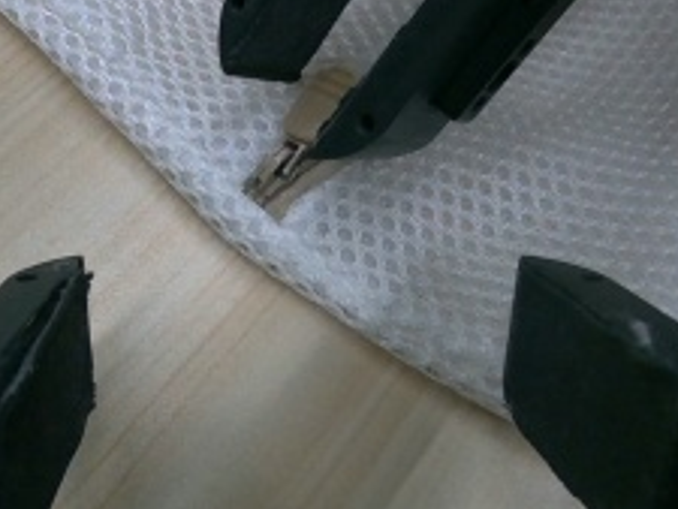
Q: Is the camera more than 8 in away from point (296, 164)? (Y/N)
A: N
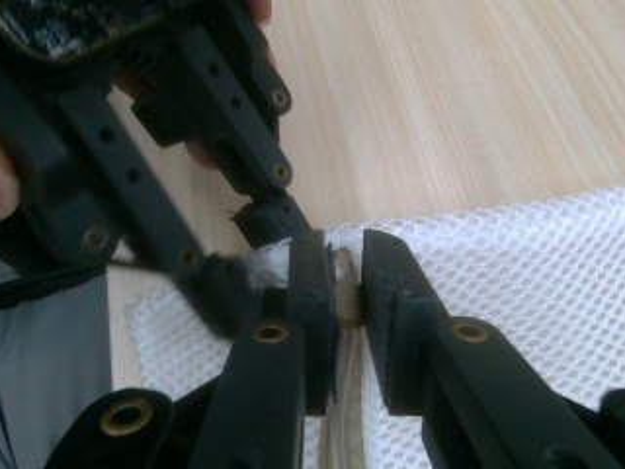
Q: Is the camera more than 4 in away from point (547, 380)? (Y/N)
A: Y
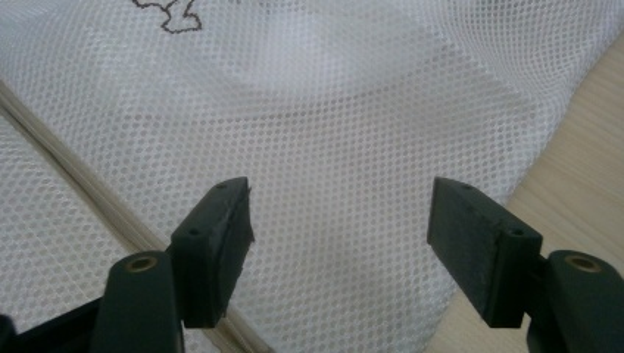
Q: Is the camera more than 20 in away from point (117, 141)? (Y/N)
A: N
